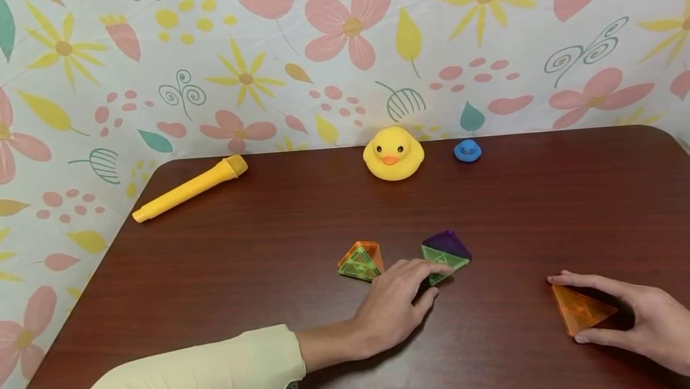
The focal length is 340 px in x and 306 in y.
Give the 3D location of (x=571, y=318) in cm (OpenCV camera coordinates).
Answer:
(27.5, 16.5, 43.5)

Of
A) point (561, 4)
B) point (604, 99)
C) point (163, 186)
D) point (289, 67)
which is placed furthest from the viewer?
point (163, 186)

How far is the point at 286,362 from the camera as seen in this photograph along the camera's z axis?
362 mm

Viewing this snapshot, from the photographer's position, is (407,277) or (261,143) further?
(261,143)

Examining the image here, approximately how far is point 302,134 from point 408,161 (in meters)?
0.221

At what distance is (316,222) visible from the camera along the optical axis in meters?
0.594

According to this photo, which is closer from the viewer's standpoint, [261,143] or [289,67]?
[289,67]

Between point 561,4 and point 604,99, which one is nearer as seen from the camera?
point 561,4

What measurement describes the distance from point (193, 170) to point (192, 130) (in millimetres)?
144

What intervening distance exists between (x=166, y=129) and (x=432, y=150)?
54.4cm

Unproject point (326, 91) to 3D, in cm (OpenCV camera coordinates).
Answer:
(-3.1, -19.3, 57.4)

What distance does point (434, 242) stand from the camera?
1.711 ft

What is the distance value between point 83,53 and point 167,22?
0.185 metres

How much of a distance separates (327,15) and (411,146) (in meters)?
0.264

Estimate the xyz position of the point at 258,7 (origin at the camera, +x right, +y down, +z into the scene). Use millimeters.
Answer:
(-115, -275, 441)

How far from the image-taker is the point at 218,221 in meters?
0.623

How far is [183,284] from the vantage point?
0.546 m

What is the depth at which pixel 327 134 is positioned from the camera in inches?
26.68

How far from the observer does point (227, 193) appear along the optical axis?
67.5 cm

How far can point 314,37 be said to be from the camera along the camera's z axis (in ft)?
1.582

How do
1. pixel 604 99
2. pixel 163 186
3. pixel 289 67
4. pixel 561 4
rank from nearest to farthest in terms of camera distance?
pixel 561 4 → pixel 289 67 → pixel 604 99 → pixel 163 186

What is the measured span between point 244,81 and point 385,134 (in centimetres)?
25.5

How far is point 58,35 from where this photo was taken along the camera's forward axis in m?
0.497
